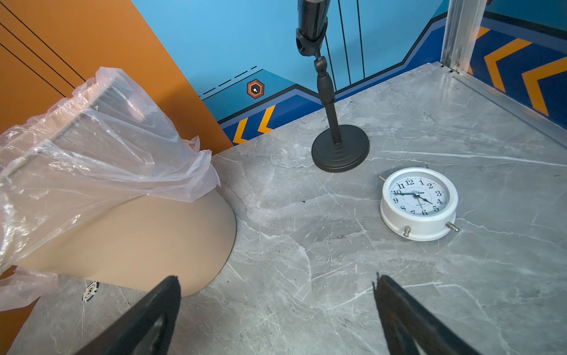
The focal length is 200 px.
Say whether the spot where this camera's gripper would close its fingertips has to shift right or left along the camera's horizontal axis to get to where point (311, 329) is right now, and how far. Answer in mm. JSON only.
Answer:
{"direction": "right", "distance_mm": 46}

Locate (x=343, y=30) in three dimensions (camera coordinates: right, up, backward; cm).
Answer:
(14.3, 28.4, -42.8)

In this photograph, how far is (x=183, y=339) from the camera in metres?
0.313

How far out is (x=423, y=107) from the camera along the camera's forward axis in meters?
0.395

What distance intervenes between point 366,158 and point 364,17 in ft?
0.920

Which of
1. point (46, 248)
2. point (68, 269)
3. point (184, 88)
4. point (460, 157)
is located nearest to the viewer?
point (46, 248)

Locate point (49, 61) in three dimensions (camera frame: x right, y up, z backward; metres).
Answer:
(-0.474, 0.216, -0.415)

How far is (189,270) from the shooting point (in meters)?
0.308

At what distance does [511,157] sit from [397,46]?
1.028ft

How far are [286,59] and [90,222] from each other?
0.440 m

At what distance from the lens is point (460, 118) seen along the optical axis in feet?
1.141

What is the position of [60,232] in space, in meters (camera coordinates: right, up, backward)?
(-0.182, -0.048, -0.168)

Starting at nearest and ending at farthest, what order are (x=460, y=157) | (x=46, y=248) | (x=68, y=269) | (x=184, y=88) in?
(x=46, y=248)
(x=68, y=269)
(x=460, y=157)
(x=184, y=88)

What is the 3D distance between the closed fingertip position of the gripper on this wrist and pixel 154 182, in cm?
19.1

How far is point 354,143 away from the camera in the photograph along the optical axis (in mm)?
386

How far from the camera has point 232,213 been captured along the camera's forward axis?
40.9 centimetres

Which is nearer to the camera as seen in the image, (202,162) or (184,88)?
(202,162)

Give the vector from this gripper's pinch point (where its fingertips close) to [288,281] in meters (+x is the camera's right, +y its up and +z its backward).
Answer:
(0.020, -0.106, -0.207)

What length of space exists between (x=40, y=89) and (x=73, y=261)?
1.586 ft

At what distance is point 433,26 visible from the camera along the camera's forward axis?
438mm

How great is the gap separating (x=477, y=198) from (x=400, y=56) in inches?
14.13

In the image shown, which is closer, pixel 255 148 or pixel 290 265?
pixel 290 265

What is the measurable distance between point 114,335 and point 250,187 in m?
0.394

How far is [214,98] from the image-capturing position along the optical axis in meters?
0.503

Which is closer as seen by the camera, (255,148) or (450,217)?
(450,217)

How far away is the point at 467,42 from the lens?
0.427m

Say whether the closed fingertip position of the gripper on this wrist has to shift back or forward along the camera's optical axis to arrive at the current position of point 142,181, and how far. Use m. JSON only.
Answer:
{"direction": "forward", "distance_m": 0.109}
